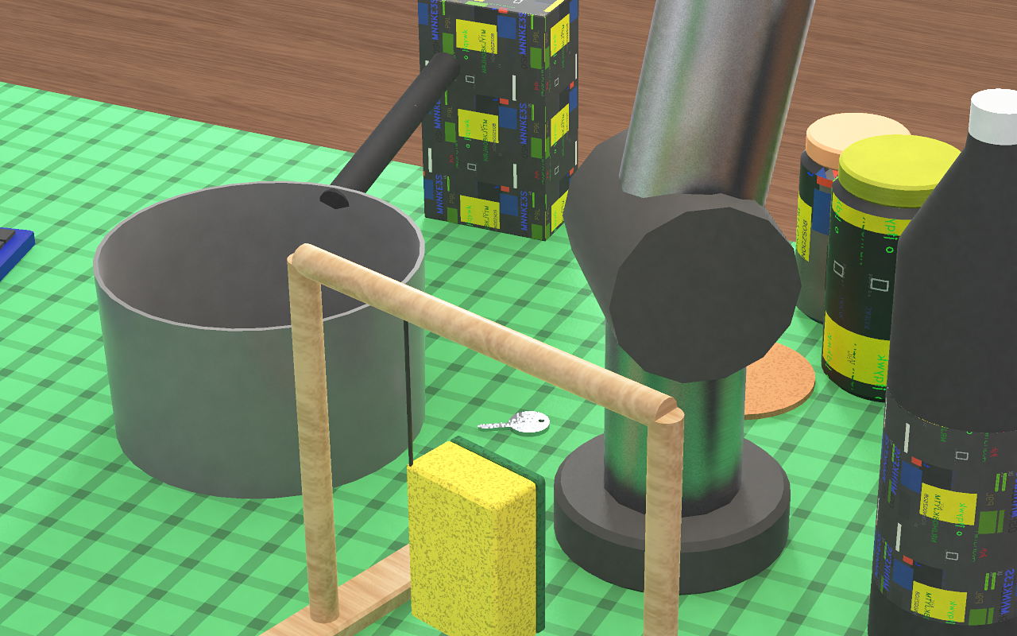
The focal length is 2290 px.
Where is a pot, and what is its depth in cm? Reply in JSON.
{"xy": [237, 277], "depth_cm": 149.6}
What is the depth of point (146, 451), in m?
1.370
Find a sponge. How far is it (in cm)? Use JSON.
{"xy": [476, 542], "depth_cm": 111.5}
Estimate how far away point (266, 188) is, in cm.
147.2
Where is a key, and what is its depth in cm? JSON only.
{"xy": [522, 424], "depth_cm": 141.9}
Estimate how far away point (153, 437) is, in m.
1.359
